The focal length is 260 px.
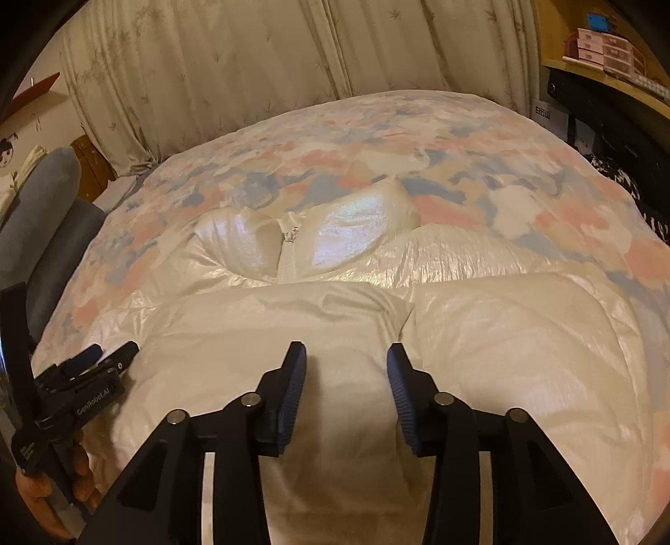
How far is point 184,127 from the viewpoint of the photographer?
1170 millimetres

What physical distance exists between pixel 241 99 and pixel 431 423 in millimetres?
1595

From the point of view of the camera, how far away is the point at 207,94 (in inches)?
41.15

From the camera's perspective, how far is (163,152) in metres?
1.273

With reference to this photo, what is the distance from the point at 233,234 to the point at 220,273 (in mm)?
47

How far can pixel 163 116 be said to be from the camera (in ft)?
3.604

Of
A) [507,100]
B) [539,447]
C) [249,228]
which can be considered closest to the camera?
[539,447]

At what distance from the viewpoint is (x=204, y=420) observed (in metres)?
0.074

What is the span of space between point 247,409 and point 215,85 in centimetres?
164.8

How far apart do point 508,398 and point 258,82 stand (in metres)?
1.567

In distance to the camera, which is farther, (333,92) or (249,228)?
(333,92)

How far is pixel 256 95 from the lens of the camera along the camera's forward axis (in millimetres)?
1084

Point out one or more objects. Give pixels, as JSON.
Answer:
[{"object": "cream fabric", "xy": [503, 336]}]

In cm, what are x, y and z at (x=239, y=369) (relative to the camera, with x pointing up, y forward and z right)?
(-6.0, 16.8, -7.4)

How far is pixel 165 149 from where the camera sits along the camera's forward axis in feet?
4.135

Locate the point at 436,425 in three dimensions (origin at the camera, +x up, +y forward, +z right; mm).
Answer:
(-47, 75, 32)

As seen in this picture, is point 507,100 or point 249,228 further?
point 507,100

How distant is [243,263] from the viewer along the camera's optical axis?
0.269 metres
